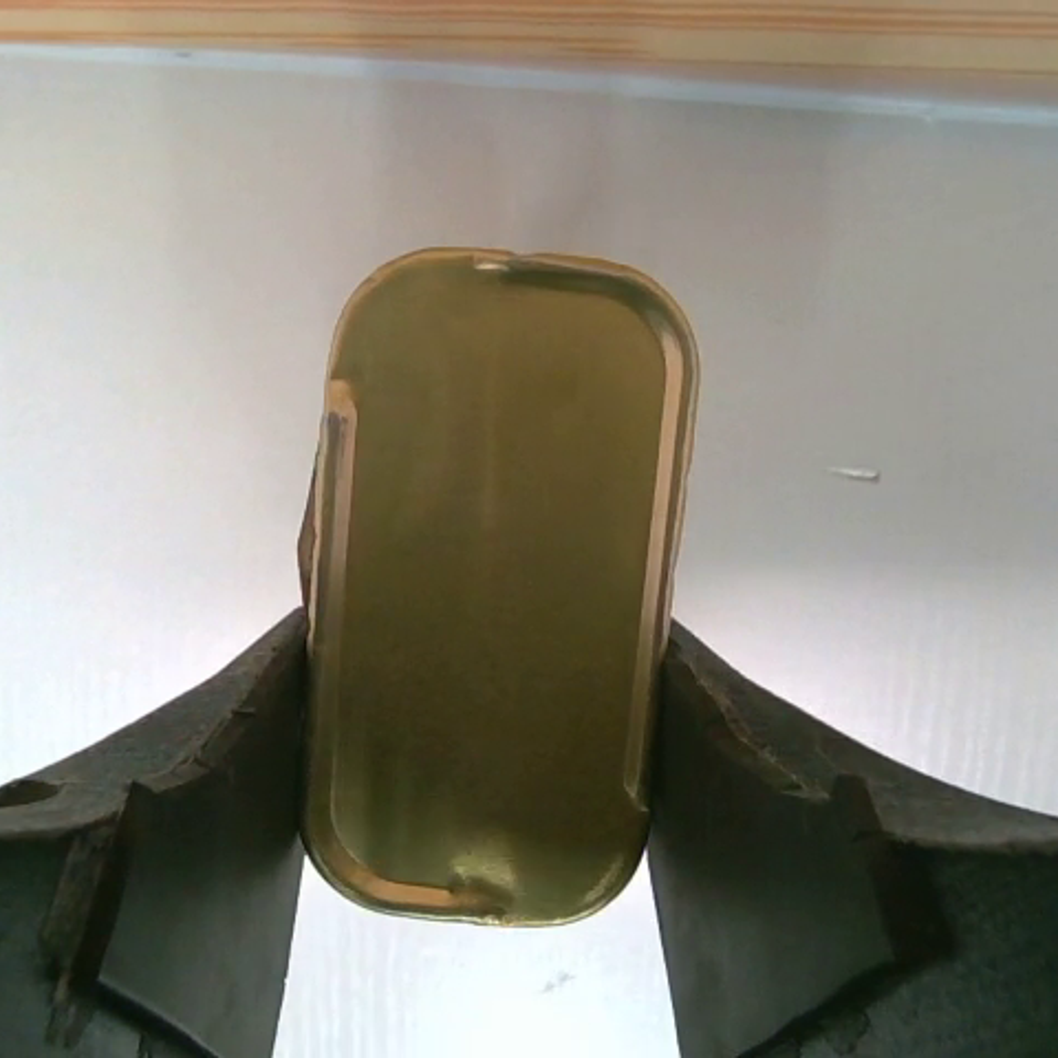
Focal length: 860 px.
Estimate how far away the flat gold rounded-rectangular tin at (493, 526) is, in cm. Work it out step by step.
Actual size ≈ 9.1 cm
Edge pixels: (447, 919), (525, 255)
Size in pixels = √((525 − 447)² + (919 − 255)²) = 669 px
Distance from the camera = focal length × actual size / size in pixels = 860 × 9.1 / 669 = 11.7 cm
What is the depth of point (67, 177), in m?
0.217
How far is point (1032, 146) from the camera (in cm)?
19.0
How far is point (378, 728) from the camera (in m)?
0.118
